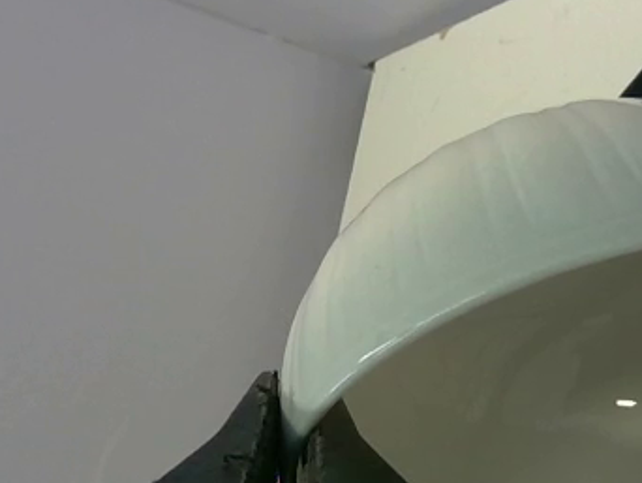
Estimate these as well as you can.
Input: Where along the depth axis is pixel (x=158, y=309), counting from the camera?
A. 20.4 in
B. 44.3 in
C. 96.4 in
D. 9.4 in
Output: A
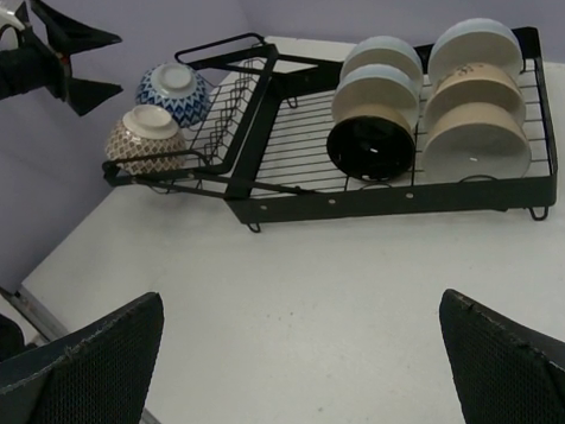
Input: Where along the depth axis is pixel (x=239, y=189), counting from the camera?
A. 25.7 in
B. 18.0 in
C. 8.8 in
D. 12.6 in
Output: A
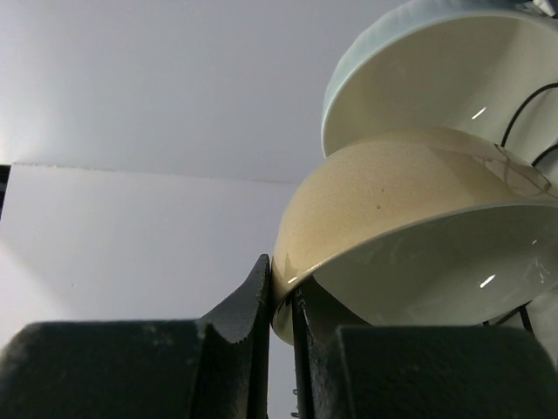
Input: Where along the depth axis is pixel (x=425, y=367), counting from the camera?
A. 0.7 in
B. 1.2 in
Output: B
